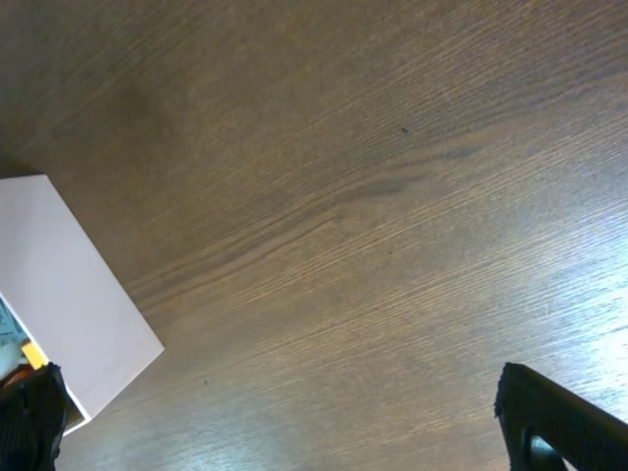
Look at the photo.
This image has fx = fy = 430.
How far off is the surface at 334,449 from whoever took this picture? 35.8 cm, roughly.
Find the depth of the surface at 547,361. It's 31.5 cm away.
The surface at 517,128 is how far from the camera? Estimated at 28.6 cm.
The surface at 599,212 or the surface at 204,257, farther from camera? The more distant is the surface at 204,257.
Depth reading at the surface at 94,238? The surface at 94,238 sits about 35.1 cm away.
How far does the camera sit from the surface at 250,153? Around 31.5 cm.
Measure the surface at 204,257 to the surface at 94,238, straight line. About 10.3 cm apart.
